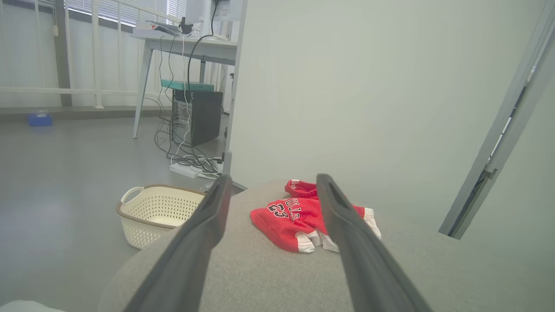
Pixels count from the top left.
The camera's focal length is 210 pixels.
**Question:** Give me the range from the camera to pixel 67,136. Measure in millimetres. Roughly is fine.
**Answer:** 1450 mm

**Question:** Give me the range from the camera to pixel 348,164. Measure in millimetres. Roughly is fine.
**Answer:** 807 mm

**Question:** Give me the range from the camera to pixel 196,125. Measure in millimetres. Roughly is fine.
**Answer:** 1695 mm

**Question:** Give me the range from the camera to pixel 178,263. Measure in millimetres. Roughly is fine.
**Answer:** 59 mm

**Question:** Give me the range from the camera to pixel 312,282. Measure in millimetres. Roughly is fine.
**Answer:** 273 mm

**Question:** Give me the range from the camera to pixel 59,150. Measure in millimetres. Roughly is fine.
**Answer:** 1233 mm

